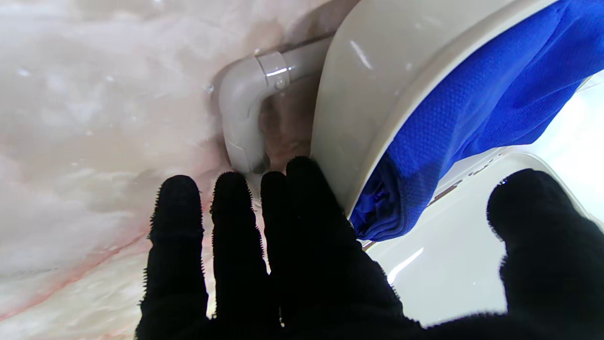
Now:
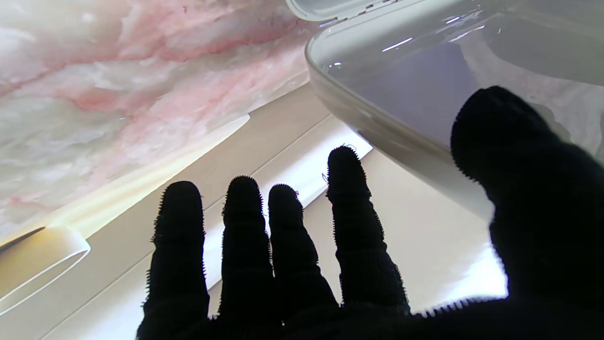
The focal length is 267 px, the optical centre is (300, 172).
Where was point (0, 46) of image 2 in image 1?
[99, 225]
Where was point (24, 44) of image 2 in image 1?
[119, 219]
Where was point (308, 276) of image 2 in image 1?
on the gripper
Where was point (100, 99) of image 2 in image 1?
hidden
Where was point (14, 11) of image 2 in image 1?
[112, 197]
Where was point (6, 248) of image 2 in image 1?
out of view
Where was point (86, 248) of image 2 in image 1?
out of view
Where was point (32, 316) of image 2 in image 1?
out of view
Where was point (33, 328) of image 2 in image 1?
out of view
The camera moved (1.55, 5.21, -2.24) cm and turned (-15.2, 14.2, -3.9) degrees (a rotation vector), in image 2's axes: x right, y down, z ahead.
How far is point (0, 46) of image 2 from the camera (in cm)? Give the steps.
In image 1: (99, 225)
Lens distortion: too large to triangulate
Estimated depth ≈ 13.7 cm
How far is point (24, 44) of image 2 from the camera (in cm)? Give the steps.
In image 1: (119, 219)
Lens distortion: too large to triangulate
Estimated depth ≈ 14.3 cm
